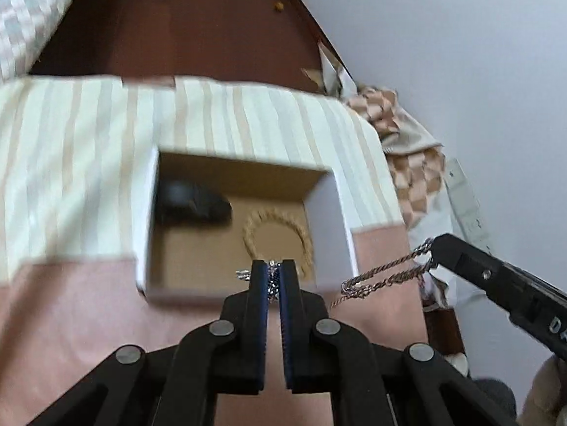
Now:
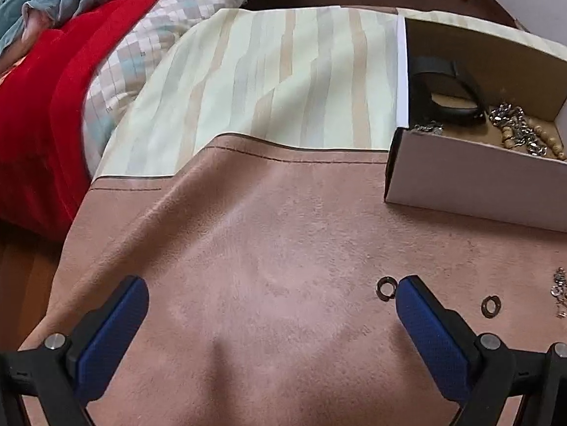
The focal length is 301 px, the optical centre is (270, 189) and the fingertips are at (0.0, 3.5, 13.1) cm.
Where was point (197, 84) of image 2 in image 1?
out of view
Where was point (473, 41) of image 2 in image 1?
[220, 164]
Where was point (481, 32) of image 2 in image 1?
[228, 158]
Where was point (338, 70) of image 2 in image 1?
[107, 183]
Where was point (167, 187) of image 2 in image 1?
[0, 306]
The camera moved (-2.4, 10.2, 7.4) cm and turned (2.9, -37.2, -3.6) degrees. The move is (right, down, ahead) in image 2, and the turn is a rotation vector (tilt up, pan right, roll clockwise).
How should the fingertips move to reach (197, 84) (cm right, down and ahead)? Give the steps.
Same point in image 1: out of view, so can't triangulate
Depth ~ 27.5 cm
Right of the camera ~ -7.1 cm
Down from the camera ~ -10.3 cm
From the fingertips = (right, down, depth) - fingertips = (-7.1, -10.3, 27.5) - (0.0, 3.5, 13.1) = (-7.1, -13.8, 14.4) cm
Between the fingers? no
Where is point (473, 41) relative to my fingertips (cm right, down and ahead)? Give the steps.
Same point in image 1: (220, 164)
Lens distortion: too large to triangulate
Depth ~ 16.7 cm
Right of the camera ~ 15.1 cm
Down from the camera ~ -11.0 cm
From the fingertips = (right, down, depth) - fingertips = (15.1, -11.0, 16.7) - (0.0, 3.5, 13.1) = (15.1, -14.5, 3.6) cm
Between the fingers? no
